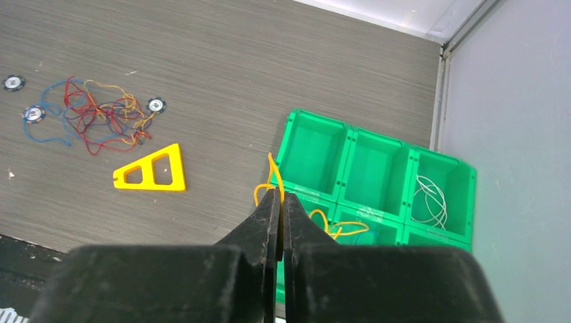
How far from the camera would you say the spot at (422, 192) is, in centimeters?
59.7 cm
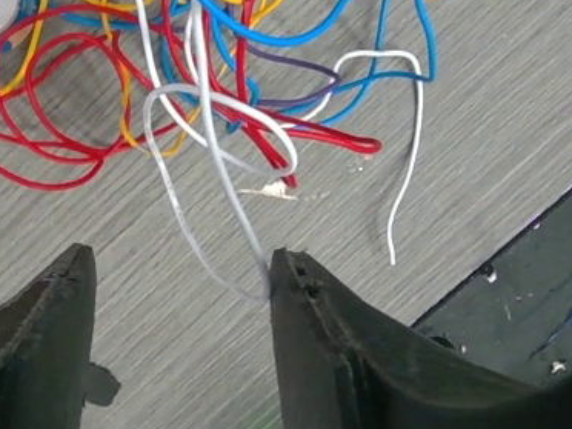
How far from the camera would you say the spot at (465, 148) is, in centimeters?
27.6 cm
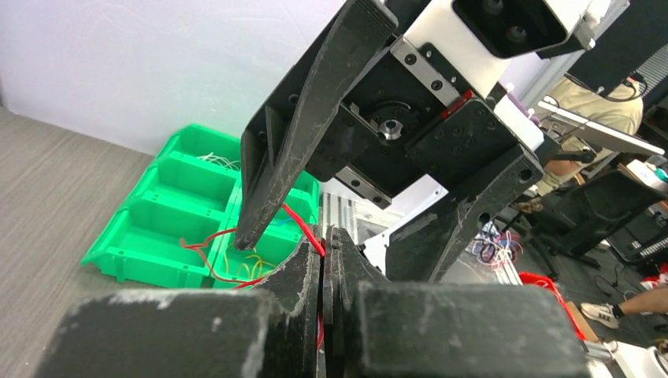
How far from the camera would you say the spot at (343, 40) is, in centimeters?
14.5 cm
